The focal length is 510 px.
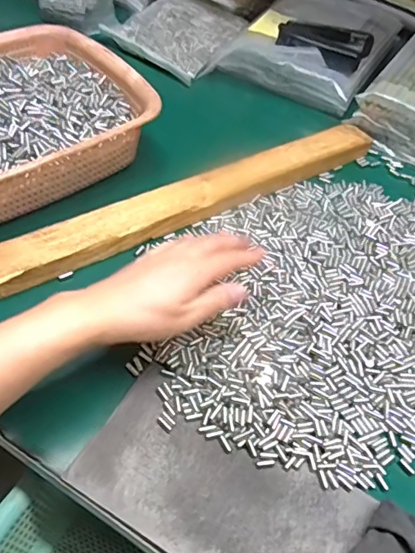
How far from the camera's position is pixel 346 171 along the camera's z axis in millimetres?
578

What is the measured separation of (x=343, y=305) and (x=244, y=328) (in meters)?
0.097

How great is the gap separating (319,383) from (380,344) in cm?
6.8

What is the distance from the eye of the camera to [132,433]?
0.357 meters

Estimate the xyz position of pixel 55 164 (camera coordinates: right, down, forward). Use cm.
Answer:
(-13.5, -9.8, 45.2)

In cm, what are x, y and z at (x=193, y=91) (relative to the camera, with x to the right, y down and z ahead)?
(-1.8, -24.1, 68.4)

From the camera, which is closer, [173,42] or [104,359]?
[104,359]

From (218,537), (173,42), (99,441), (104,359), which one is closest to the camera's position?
(218,537)

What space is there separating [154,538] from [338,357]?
0.197 meters

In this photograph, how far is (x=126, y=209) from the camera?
47.4 cm

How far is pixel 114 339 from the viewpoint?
1.086 feet

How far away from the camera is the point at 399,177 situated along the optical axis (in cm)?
57.9

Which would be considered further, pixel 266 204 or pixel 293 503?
pixel 266 204

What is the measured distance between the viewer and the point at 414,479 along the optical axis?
1.180 feet

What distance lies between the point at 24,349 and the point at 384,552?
10.02 inches

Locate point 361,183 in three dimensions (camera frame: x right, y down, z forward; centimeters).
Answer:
(16.7, -10.0, 56.3)

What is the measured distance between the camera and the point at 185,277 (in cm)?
35.2

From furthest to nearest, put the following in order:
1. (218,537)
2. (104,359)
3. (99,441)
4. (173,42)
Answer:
(173,42), (104,359), (99,441), (218,537)

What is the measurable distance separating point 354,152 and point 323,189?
68 mm

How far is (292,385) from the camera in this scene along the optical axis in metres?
0.383

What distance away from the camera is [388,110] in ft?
1.861

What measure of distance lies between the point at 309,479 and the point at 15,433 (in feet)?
0.689
